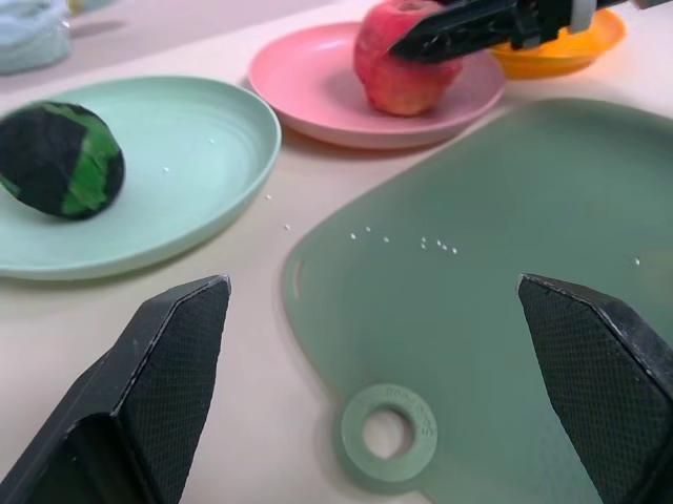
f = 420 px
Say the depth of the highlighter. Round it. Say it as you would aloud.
not in the image

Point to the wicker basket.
not in this picture

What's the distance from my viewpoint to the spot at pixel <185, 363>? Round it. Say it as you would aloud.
eight centimetres

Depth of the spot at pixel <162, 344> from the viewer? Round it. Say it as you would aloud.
seven centimetres

